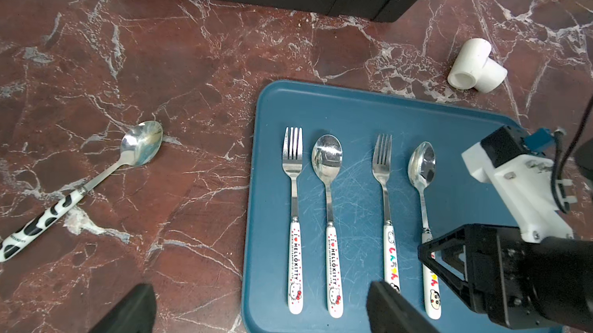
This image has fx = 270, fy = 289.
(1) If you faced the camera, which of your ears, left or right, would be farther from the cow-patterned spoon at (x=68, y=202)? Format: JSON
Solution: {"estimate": "left"}
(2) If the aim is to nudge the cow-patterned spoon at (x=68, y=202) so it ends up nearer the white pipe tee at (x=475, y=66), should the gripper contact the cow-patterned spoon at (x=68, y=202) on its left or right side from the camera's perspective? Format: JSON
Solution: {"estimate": "left"}
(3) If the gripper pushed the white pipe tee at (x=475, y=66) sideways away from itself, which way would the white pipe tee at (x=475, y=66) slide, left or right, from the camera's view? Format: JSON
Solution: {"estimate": "right"}
